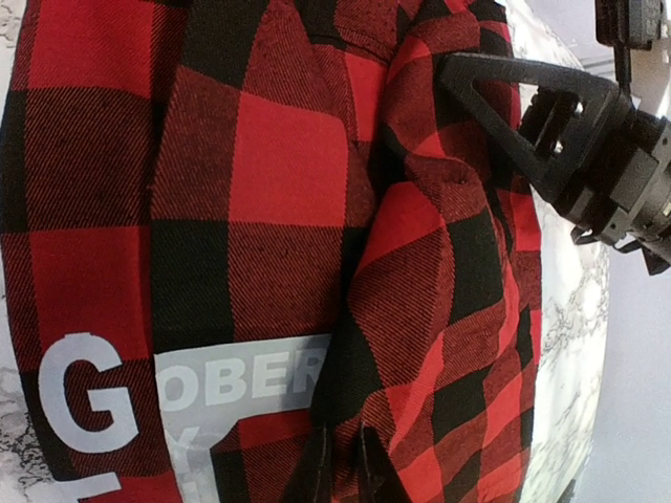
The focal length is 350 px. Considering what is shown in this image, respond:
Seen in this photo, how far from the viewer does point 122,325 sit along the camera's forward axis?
0.270 feet

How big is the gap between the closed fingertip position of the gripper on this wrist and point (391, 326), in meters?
0.037

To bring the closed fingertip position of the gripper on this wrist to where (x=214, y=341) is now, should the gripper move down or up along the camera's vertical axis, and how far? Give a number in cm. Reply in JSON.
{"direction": "up", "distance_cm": 3.1}

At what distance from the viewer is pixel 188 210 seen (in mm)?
80

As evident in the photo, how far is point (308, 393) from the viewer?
0.363ft

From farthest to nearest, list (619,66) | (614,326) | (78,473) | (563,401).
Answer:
(614,326) → (563,401) → (619,66) → (78,473)

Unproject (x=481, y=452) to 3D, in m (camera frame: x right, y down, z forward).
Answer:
(0.086, 0.119, 0.183)

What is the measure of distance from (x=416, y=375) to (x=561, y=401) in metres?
0.348

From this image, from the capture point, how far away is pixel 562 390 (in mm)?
329

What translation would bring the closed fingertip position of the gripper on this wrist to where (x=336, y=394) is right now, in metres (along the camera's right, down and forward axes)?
(-0.003, -0.014, 0.004)

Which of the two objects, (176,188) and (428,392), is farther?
(428,392)

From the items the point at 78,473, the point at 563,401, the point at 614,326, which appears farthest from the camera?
the point at 614,326

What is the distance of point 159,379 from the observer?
81 mm

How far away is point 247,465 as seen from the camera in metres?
0.101

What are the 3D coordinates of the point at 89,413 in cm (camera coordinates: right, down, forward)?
(-7.1, 4.3, 7.5)

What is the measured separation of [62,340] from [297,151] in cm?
8.5

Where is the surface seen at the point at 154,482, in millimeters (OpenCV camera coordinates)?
(-58, 70, 84)

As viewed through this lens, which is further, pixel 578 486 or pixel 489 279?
pixel 578 486

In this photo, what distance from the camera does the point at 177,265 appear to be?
8.0 cm

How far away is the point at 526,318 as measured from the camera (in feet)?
0.625

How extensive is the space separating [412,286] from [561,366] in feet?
1.057

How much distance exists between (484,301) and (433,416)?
60 mm

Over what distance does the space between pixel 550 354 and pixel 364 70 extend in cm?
30.3

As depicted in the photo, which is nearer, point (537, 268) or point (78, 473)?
point (78, 473)

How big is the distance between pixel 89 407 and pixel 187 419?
29mm

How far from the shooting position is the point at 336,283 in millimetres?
113

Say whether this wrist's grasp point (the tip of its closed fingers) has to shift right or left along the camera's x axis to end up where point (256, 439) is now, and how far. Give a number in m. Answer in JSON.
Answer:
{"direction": "left", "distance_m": 0.029}
